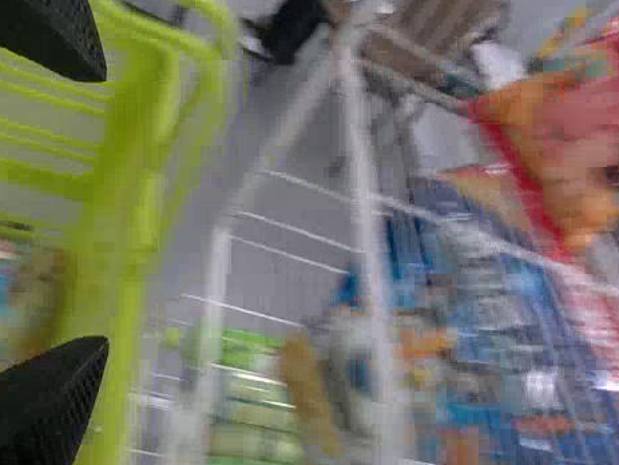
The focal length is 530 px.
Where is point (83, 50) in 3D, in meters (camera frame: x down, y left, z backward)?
(-0.047, 0.058, -0.134)

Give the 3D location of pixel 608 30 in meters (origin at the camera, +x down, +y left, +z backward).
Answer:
(-0.165, -0.243, -0.414)

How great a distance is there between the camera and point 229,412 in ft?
2.423

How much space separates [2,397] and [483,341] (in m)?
0.360

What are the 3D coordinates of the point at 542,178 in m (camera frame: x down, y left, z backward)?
(-0.043, -0.182, -0.409)

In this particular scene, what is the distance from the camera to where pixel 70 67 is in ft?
0.462

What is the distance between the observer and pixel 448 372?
1.360ft

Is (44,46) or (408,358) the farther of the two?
(408,358)

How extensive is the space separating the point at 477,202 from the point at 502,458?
8.01 inches

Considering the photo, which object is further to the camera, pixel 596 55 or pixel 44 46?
pixel 596 55

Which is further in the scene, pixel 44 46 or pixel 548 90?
pixel 548 90

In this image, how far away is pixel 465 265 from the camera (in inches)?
17.30

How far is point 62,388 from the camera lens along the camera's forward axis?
12.6 centimetres

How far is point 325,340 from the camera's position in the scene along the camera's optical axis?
49.6 cm

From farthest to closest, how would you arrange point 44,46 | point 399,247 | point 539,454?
point 399,247 → point 539,454 → point 44,46

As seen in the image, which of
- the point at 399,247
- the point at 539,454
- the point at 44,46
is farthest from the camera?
the point at 399,247

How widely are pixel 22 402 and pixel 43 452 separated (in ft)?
0.040

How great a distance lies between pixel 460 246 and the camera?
1.461 feet

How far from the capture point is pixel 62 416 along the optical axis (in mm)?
125

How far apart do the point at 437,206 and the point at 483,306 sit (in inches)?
4.02

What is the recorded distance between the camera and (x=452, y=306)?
1.420 feet

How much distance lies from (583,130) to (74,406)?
0.389 metres

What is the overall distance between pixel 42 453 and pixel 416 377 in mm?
348
